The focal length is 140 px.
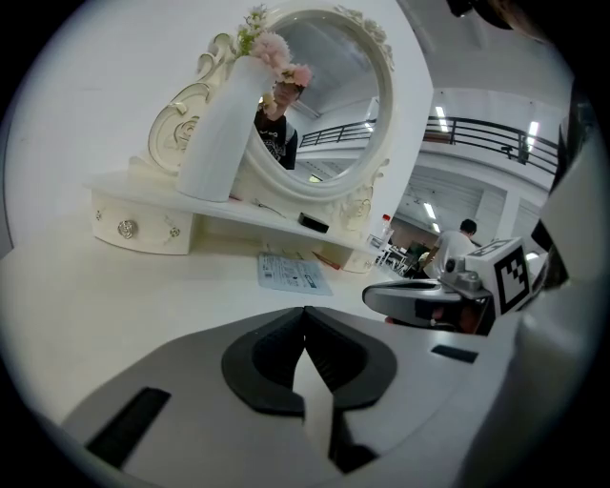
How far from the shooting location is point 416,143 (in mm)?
552

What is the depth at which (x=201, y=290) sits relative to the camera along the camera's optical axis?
0.151 meters

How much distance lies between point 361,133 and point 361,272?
4246 millimetres

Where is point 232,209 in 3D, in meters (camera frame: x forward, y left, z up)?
(0.203, 0.109, 0.049)

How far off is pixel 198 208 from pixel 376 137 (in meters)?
0.559

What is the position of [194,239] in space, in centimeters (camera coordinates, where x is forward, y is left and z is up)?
(22.6, 20.0, 0.3)

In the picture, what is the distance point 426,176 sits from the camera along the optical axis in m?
2.323

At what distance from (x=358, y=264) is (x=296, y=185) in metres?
0.295

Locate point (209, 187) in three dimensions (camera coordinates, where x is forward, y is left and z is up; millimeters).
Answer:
(179, 137, 79)

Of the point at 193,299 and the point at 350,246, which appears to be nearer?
the point at 193,299

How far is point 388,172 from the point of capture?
0.495m

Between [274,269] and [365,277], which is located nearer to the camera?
[274,269]

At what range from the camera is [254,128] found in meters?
0.234

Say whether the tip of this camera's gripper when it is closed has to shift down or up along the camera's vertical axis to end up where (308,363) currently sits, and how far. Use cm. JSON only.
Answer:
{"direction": "down", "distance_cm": 7.7}

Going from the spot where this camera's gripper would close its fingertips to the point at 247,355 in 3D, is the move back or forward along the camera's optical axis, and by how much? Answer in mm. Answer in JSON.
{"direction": "back", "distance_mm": 62}

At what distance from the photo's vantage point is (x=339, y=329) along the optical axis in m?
0.069

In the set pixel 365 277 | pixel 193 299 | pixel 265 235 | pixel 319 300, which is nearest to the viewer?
pixel 193 299

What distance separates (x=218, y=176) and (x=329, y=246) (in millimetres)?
343

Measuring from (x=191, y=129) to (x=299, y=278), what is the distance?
13.50 inches

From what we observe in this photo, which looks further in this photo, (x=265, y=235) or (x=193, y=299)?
(x=265, y=235)

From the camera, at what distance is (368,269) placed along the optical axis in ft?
1.531

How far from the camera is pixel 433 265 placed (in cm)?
134.7

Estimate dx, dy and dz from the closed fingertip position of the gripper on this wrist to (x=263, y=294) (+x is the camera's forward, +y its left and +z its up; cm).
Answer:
(8.7, 6.7, -2.5)

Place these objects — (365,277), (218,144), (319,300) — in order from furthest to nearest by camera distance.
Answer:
(365,277), (319,300), (218,144)

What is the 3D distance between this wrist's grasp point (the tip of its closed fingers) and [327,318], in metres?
0.029

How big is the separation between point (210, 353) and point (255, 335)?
2.4 centimetres

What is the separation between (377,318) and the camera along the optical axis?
25.0cm
